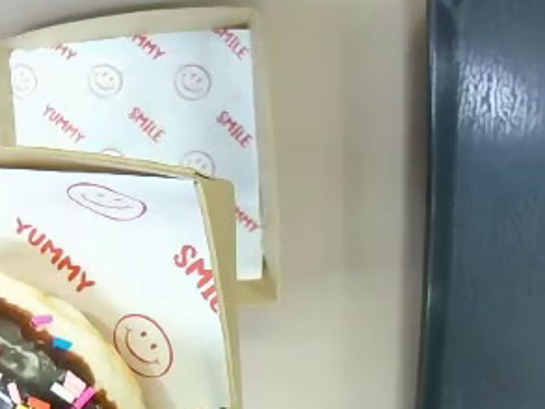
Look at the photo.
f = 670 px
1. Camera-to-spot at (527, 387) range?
36.7 centimeters.
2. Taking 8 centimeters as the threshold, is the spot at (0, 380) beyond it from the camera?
Yes.
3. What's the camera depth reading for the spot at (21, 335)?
13.4 centimeters.
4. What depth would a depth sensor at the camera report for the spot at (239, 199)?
34.8 centimeters.
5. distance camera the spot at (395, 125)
33.4 centimeters.
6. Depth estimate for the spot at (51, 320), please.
13.5 centimeters.
